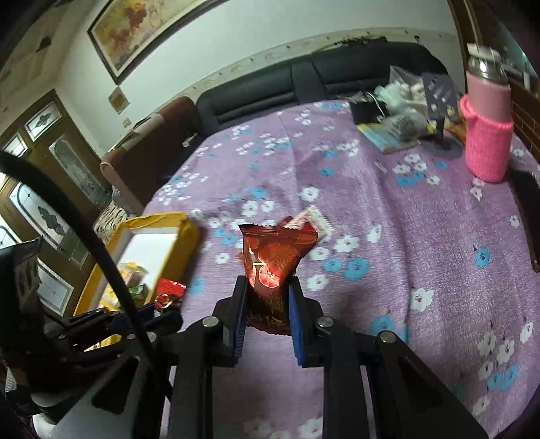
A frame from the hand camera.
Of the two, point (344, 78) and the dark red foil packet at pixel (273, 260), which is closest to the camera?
the dark red foil packet at pixel (273, 260)
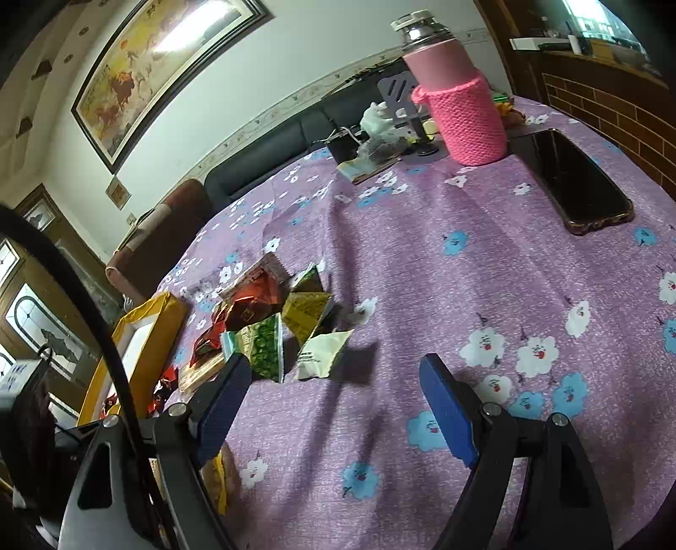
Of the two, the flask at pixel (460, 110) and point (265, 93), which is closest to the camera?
the flask at pixel (460, 110)
